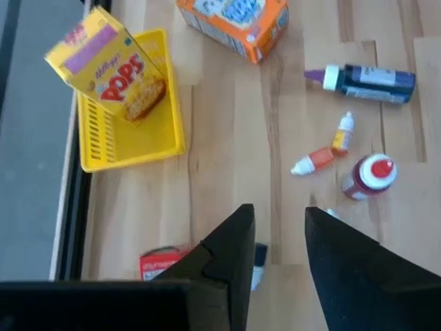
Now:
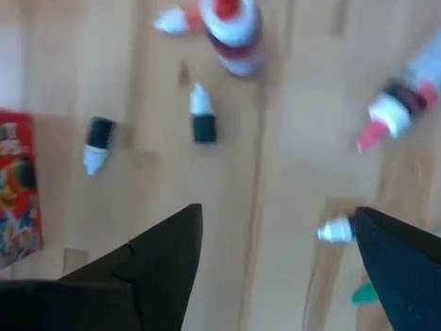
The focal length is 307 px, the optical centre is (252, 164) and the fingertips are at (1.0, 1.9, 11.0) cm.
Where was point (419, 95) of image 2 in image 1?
out of view
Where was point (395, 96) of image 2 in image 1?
out of view
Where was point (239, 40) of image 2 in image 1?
[385, 187]
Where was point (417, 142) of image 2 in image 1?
out of view
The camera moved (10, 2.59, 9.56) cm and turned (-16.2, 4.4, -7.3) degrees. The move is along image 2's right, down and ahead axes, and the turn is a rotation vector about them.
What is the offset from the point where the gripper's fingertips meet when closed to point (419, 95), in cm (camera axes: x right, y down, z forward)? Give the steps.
Same point in image 1: out of view, so can't triangulate
Estimated depth ≈ 21.3 cm
Right of the camera ≈ 11.8 cm
Down from the camera ≈ -4.8 cm
Offset = (right, down, depth) - fingertips = (11.8, -4.8, 21.3) - (1.0, 1.9, 11.0) = (10.8, -6.7, 10.3) cm
Would closing now pinch that exact spot? no
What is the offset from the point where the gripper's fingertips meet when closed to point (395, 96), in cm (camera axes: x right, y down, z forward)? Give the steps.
Same point in image 1: out of view, so can't triangulate
Estimated depth ≈ 21.8 cm
Right of the camera = (x - centre x) * depth / focal length = (395 - 252) * 21.8 / 307 = 10.2 cm
Down from the camera = (y - centre y) * depth / focal length = (96 - 164) * 21.8 / 307 = -4.8 cm
Offset = (right, down, depth) - fingertips = (10.2, -4.8, 21.8) - (1.0, 1.9, 11.0) = (9.2, -6.7, 10.8) cm
Would closing now pinch that exact spot? no
